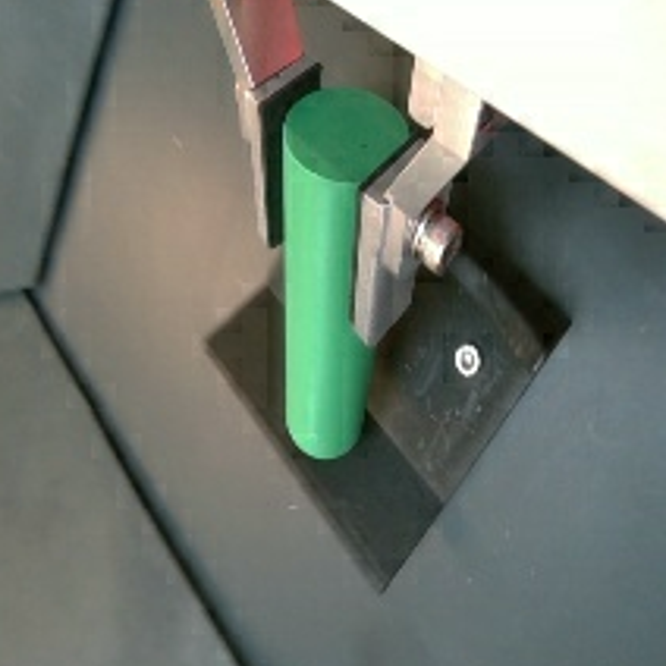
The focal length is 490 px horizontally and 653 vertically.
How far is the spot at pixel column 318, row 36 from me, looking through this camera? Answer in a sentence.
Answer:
The estimated depth of the spot at pixel column 318, row 36 from the camera is 23.6 cm.
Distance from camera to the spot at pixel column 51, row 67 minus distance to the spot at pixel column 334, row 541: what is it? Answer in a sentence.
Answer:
The camera's distance to the spot at pixel column 51, row 67 is greater than its distance to the spot at pixel column 334, row 541 by 5.2 cm.
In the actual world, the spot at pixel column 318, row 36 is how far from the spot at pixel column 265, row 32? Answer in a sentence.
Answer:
The spot at pixel column 318, row 36 and the spot at pixel column 265, row 32 are 12.1 cm apart.
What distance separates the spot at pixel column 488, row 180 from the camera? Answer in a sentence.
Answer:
The spot at pixel column 488, row 180 has a depth from the camera of 20.4 cm.
